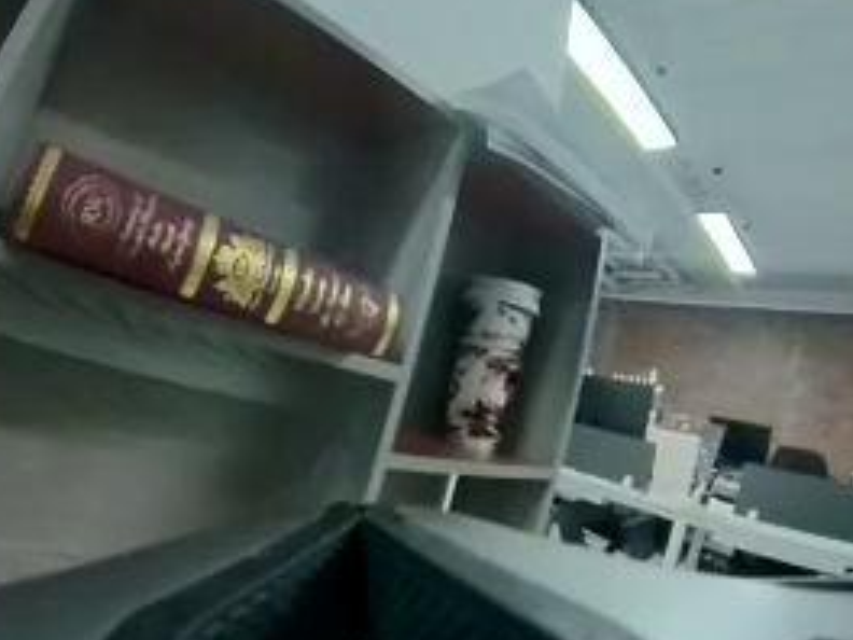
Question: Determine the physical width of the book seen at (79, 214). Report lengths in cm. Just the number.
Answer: 4.2

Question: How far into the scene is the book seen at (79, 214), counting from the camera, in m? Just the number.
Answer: 0.186

